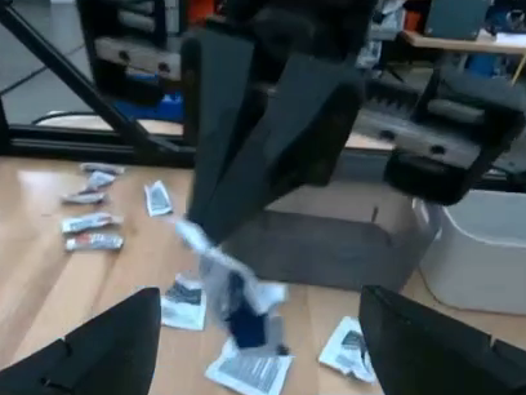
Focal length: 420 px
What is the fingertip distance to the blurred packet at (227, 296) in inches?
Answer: 0.6 inches
